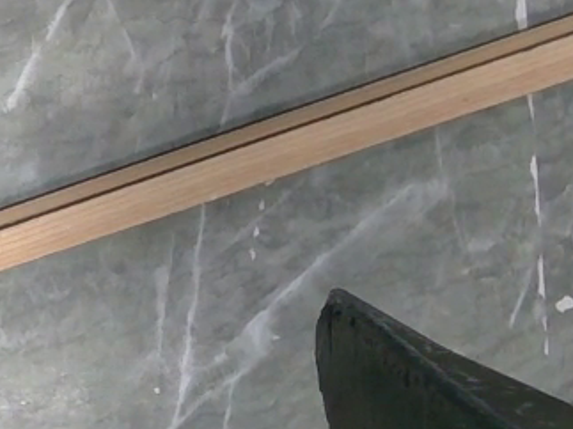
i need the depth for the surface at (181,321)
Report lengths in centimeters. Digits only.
30
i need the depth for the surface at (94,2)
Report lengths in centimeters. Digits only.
27
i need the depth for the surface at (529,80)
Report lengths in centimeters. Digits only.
29
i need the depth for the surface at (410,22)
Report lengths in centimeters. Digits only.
30
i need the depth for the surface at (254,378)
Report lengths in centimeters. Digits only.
31
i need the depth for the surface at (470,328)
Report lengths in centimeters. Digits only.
32
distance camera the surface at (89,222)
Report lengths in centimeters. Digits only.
27
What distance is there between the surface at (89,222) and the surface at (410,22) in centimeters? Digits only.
14
